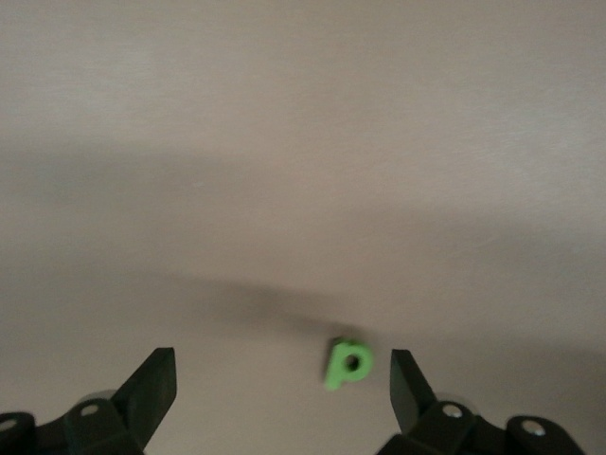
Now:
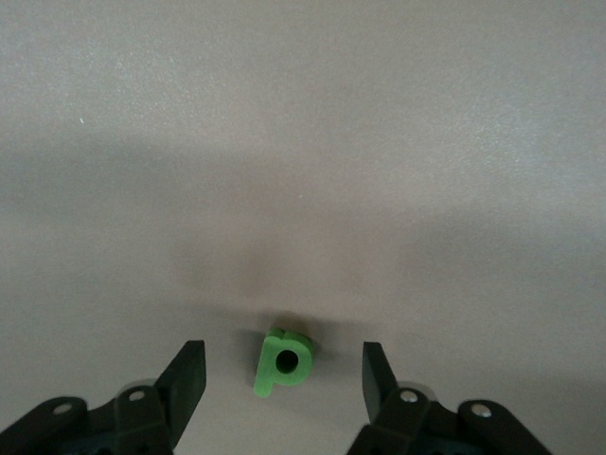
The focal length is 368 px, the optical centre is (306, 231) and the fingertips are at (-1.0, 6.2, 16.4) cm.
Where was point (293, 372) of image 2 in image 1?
[356, 370]
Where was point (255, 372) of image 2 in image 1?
[324, 372]
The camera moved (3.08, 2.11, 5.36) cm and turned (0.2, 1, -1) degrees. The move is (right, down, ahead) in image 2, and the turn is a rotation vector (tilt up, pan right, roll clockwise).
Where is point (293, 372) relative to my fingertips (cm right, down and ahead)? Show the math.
Same point in image 1: (356, 370)
Lens distortion: small
Without the rotation = (356, 370) rotated by (-0.2, -1, 1) degrees = (347, 372)
Shift in x = 347 - 293 = 54 px
Pixels from centre = 347 - 306 = 41 px
Depth = (focal length * move right - pixels from centre * move ahead) / shift = (368 * 3.08 - 41 * 5.36) / 54 = (1133.44 - 219.76) / 54 = 913.68 / 54 = 16.9 cm
Right of the camera = (x - centre x) * depth / focal length = (293 - 306) * 16.9 / 368 = -0.6 cm
Down from the camera = (y - centre y) * depth / focal length = (372 - 231) * 16.9 / 368 = 6.5 cm
From the fingertips = (right, down, depth) - fingertips = (-0.6, 6.5, 16.9) - (-1.0, 6.2, 16.4) = (0.4, 0.3, 0.5) cm
Would closing now pinch that exact spot? yes
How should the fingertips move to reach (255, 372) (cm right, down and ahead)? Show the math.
Same point in image 1: (324, 372)
Lens distortion: small
Without the rotation = (324, 372) rotated by (-0.2, -1, 1) degrees = (315, 374)
Shift in x = 315 - 255 = 60 px
Pixels from centre = 315 - 306 = 9 px
Depth = (focal length * move right - pixels from centre * move ahead) / shift = (368 * 3.08 - 9 * 5.36) / 60 = (1133.44 - 48.24) / 60 = 1085.2 / 60 = 18.1 cm
Right of the camera = (x - centre x) * depth / focal length = (255 - 306) * 18.1 / 368 = -2.5 cm
Down from the camera = (y - centre y) * depth / focal length = (372 - 231) * 18.1 / 368 = 6.9 cm
From the fingertips = (right, down, depth) - fingertips = (-2.5, 6.9, 18.1) - (-1.0, 6.2, 16.4) = (-1.5, 0.7, 1.7) cm
Would closing now pinch that exact spot? no
